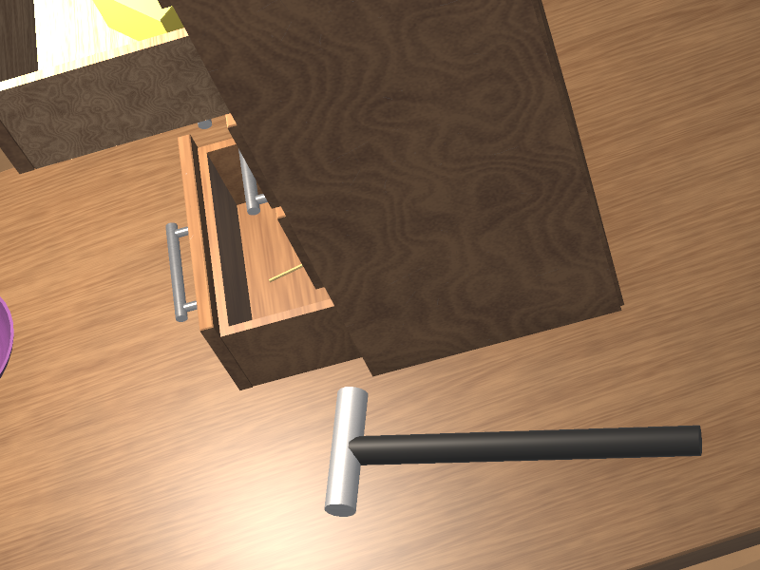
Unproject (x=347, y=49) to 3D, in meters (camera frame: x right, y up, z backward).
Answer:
(-0.022, 0.161, -1.300)

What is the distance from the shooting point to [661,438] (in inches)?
60.47

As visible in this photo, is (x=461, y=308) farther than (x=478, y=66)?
Yes

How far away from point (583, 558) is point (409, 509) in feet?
0.51

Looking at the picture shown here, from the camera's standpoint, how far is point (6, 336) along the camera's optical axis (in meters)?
1.76

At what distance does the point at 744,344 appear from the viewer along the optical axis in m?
1.59

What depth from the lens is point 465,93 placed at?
4.456 feet

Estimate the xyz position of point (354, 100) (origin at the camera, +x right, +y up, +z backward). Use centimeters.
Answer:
(-1.8, 13.1, -134.6)

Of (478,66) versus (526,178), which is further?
(526,178)

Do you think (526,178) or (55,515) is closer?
(526,178)

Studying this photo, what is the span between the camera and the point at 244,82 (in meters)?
1.31

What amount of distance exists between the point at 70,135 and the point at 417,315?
37.1cm

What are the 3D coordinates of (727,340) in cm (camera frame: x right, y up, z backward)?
(29.2, -4.7, -159.5)

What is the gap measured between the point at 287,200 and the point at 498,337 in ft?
0.96

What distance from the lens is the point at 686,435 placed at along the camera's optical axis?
1531mm

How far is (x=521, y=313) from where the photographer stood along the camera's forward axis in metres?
1.61

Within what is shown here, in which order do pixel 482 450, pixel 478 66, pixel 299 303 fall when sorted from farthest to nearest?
pixel 299 303 → pixel 482 450 → pixel 478 66

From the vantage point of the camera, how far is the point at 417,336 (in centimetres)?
162.1

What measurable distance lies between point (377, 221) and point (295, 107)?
0.16 meters

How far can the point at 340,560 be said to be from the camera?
62.22 inches

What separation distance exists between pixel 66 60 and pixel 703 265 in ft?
1.90

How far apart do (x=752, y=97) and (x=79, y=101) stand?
0.67 m

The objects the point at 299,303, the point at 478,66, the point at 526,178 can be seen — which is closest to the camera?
the point at 478,66
